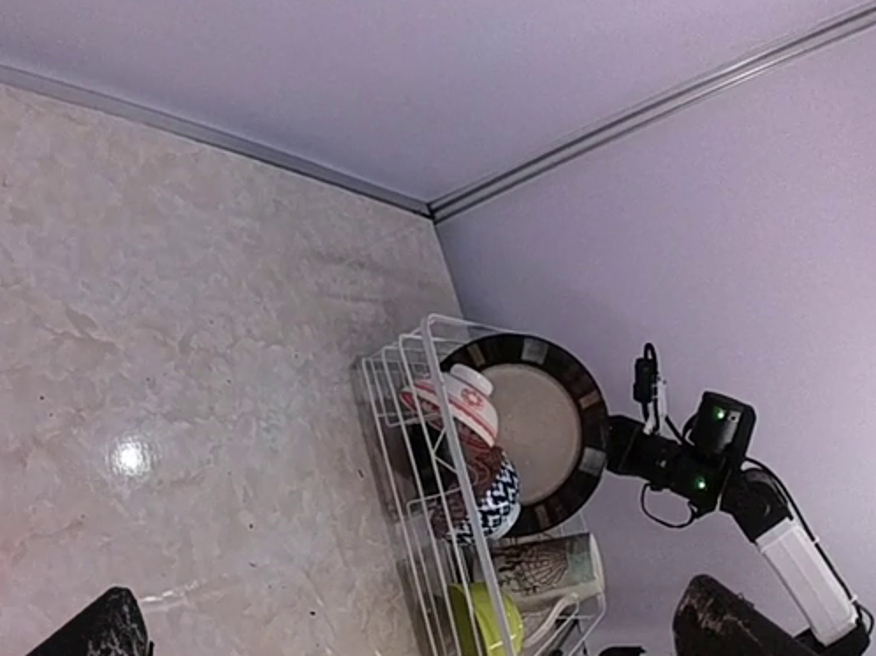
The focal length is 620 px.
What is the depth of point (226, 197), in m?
0.60
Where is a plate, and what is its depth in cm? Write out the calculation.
Pixel: (549, 401)
Edges: (503, 334), (574, 512)
Span in pixels = √((574 - 503)² + (512 - 334)²) = 192 px
True span ≈ 21.0 cm
Depth = focal length × true span / span in pixels = 620 × 21.0 / 192 = 67.8 cm
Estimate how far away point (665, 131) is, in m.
0.90
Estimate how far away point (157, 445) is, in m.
0.43
